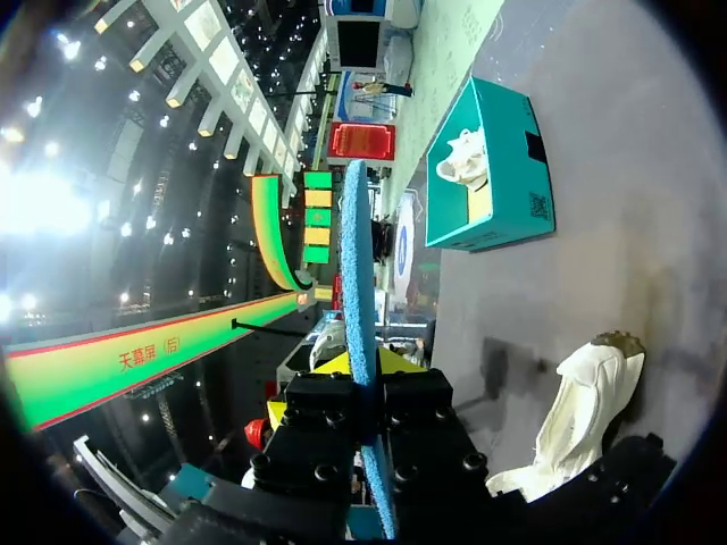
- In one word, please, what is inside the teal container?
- Shoe
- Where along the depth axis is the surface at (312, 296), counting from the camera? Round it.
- 8.6 meters
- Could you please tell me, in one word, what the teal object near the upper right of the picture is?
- Box
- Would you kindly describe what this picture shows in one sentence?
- A sideways wide-angle view from a gripper holding a flat blue object shows a grey surface with a white shoe and a teal box holding another white shoe, inside a large hall with bright lights and colourful banners.
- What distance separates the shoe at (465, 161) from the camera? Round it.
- 0.5 meters
